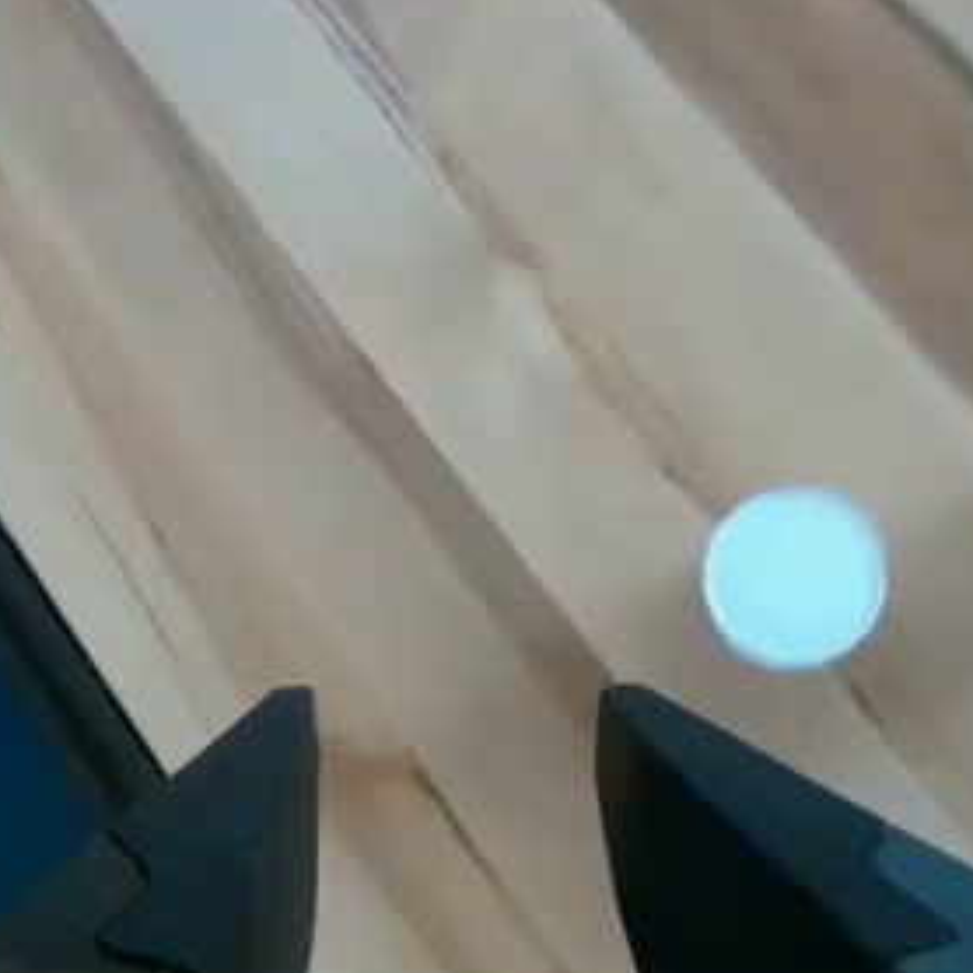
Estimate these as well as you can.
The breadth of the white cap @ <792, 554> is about 26 mm.
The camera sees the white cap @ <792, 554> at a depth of 171 mm.
